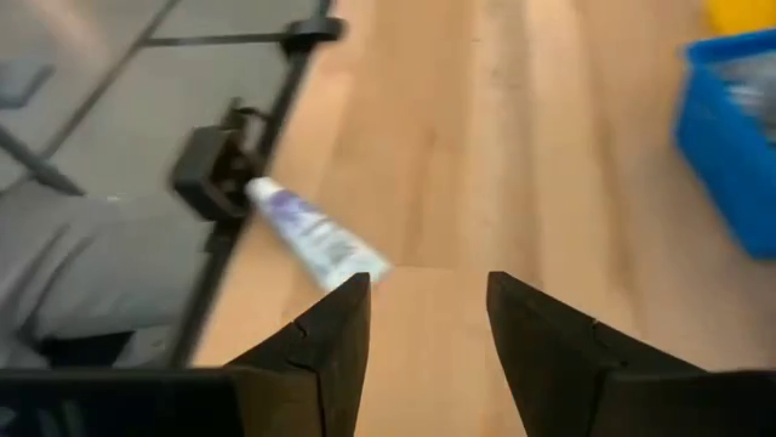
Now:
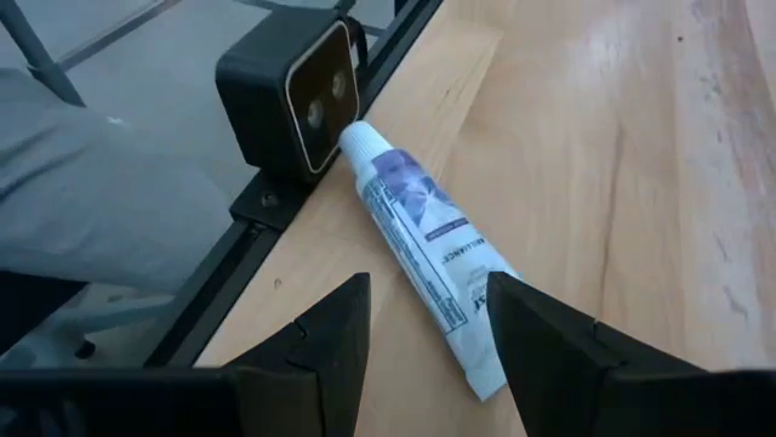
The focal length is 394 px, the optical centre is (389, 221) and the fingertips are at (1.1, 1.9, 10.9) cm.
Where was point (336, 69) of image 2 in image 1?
[234, 156]
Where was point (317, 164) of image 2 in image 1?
[241, 209]
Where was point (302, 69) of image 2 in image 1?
[215, 165]
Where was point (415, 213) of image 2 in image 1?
[297, 224]
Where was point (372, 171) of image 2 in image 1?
[269, 206]
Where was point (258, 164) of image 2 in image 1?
[209, 220]
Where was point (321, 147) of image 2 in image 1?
[240, 200]
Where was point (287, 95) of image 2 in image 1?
[211, 182]
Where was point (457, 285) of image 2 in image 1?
[324, 255]
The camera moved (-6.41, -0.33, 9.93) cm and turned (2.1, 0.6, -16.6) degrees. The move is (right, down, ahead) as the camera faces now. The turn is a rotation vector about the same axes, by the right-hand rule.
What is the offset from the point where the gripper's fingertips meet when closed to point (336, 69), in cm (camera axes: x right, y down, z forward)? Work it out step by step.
In image 1: (234, 156)
Lens distortion: small
With the camera's turn undone = (234, 156) rotated by (-2.1, -0.6, 16.6) degrees = (253, 128)
Disparity in x = 253 - 336 = -83 px
Pixels from centre = 253 - 389 = -136 px
Depth = (focal length * move right - pixels from centre * move ahead) / disparity = (394 * (-6.41) - (-136) * 9.93) / (-83) = (-2525.54 - (-1350.48)) / (-83) = -1175.06 / (-83) = 14.2 cm
Right of the camera = (x - centre x) * depth / focal length = (336 - 389) * 14.2 / 394 = -1.9 cm
Down from the camera = (y - centre y) * depth / focal length = (69 - 221) * 14.2 / 394 = -5.5 cm
From the fingertips = (right, down, depth) - fingertips = (-1.9, -5.5, 14.2) - (1.1, 1.9, 10.9) = (-3.0, -7.4, 3.3) cm
Is that point where the fingertips would close? no
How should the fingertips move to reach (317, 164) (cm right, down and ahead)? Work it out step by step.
In image 1: (241, 209)
Lens distortion: small
With the camera's turn undone = (241, 209) rotated by (-2.1, -0.6, 16.6) degrees = (244, 181)
Disparity in x = 244 - 317 = -73 px
Pixels from centre = 244 - 389 = -145 px
Depth = (focal length * move right - pixels from centre * move ahead) / disparity = (394 * (-6.41) - (-145) * 9.93) / (-73) = (-2525.54 - (-1439.85)) / (-73) = -1085.69 / (-73) = 14.9 cm
Right of the camera = (x - centre x) * depth / focal length = (317 - 389) * 14.9 / 394 = -2.7 cm
Down from the camera = (y - centre y) * depth / focal length = (164 - 221) * 14.9 / 394 = -2.2 cm
From the fingertips = (right, down, depth) - fingertips = (-2.7, -2.2, 14.9) - (1.1, 1.9, 10.9) = (-3.8, -4.1, 4.0) cm
Is that point where the fingertips would close? no
